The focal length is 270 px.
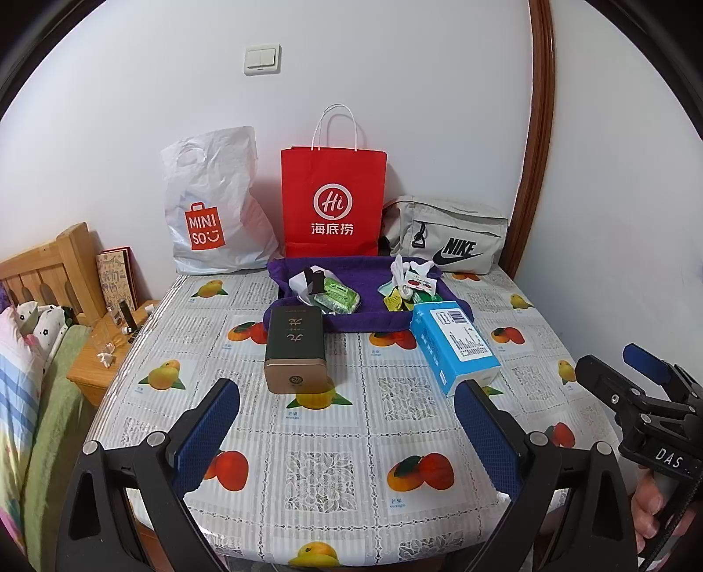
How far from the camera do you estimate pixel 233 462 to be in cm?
26.4

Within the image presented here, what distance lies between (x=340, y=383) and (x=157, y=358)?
31.3 centimetres

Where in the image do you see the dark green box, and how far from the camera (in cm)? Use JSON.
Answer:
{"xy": [294, 347], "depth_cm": 34.7}

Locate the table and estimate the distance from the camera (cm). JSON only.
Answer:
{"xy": [333, 440], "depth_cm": 30.7}

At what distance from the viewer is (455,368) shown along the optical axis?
34.2 centimetres

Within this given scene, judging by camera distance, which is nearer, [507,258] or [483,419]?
[483,419]

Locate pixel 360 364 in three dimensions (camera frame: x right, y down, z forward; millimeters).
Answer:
(20, 92, 413)

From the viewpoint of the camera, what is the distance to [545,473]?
50 millimetres

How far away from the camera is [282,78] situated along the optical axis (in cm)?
47.3

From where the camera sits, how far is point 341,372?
0.400 metres

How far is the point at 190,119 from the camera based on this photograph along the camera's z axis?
1.609ft

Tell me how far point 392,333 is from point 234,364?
271mm

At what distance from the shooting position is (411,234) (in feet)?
2.090

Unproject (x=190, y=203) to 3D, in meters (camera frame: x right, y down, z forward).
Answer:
(-0.320, -0.209, 0.455)

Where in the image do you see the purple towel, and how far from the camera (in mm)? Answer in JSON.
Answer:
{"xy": [372, 315], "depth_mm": 454}

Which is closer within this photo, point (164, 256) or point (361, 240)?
point (361, 240)

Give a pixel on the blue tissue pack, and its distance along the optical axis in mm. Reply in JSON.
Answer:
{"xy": [454, 345], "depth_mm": 374}

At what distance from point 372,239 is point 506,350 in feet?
1.281

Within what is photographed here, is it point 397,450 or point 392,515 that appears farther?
point 397,450

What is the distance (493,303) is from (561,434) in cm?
35.6

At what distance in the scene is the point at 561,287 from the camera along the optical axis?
1.978ft
